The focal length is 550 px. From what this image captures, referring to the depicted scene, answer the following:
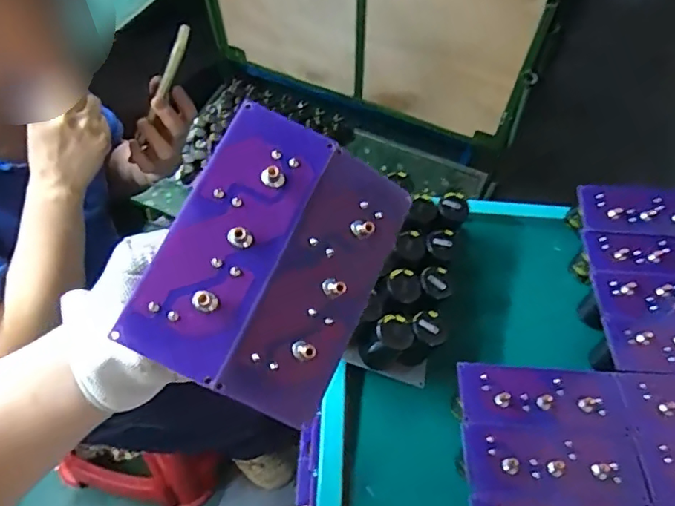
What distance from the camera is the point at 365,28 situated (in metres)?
1.381

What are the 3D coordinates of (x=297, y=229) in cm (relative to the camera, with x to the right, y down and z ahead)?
(-2.0, -1.2, 27.4)

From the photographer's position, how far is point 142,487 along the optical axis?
1.184 m

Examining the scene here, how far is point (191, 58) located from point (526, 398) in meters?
1.447

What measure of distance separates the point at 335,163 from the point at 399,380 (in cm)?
29.1

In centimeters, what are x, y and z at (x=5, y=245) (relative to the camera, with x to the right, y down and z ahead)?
(-37.7, -0.9, 62.1)

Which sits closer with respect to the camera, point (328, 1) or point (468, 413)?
point (468, 413)

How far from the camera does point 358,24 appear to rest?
143.0 cm

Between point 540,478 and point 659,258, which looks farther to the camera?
point 659,258

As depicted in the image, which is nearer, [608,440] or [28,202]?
[608,440]

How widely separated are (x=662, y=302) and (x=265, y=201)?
0.444 meters

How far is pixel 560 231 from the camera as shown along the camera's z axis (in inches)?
25.31

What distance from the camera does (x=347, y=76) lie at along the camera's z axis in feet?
5.192

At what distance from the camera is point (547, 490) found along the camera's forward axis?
0.414 meters

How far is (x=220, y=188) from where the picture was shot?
274mm

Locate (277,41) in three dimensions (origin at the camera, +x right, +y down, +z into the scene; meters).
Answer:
(-0.171, -0.601, 1.557)

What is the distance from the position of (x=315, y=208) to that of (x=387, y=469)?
0.943 feet

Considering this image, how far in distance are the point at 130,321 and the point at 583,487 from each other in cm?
35.9

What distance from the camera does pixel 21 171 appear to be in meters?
0.644

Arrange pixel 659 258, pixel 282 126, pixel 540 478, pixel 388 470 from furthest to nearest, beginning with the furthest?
pixel 659 258
pixel 388 470
pixel 540 478
pixel 282 126

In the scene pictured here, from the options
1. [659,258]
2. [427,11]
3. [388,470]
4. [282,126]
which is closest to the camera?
[282,126]

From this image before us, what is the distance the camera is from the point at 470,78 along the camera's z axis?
4.355 feet

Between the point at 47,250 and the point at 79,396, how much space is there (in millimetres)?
329
